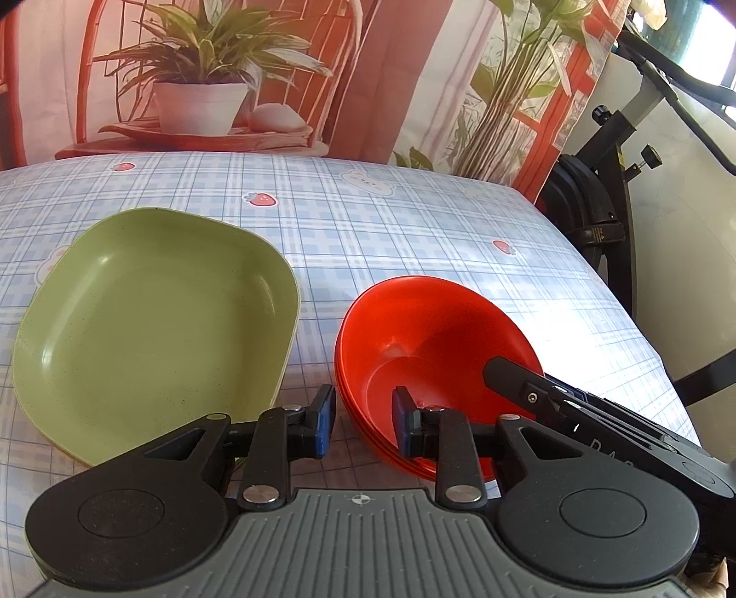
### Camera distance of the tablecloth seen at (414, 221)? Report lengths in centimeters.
From where the picture was taken, the tablecloth seen at (414, 221) is about 35.3 centimeters away.

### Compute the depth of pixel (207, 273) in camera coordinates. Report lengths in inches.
In camera coordinates, pixel (207, 273) has a depth of 7.6 inches.

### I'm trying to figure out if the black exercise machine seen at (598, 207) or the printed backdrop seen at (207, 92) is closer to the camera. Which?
Between the black exercise machine seen at (598, 207) and the printed backdrop seen at (207, 92), the one that comes first in depth is the printed backdrop.

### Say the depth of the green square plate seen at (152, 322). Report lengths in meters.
The camera sees the green square plate seen at (152, 322) at a depth of 0.174 meters.

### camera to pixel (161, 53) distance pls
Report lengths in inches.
The camera is separated from pixel (161, 53) by 12.1 inches.

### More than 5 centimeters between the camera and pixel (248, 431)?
Yes

